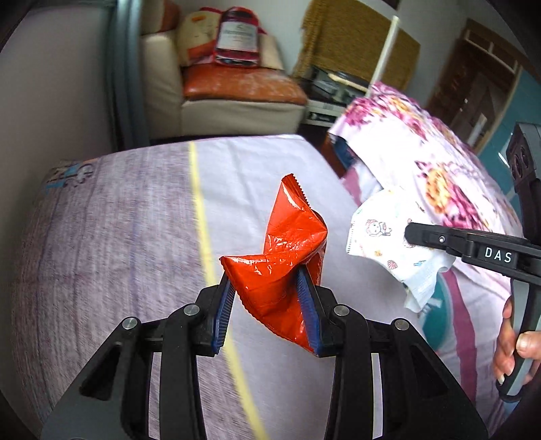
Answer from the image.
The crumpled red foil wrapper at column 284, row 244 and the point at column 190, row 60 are 126.9 centimetres apart.
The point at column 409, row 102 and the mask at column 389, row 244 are 89.0 centimetres apart.
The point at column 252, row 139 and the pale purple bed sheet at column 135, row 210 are 24.7 centimetres apart.
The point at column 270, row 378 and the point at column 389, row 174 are 58.3 centimetres apart.
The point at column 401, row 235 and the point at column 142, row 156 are 37.2 centimetres apart.
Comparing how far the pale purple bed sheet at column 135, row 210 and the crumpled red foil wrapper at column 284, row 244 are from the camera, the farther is the pale purple bed sheet.
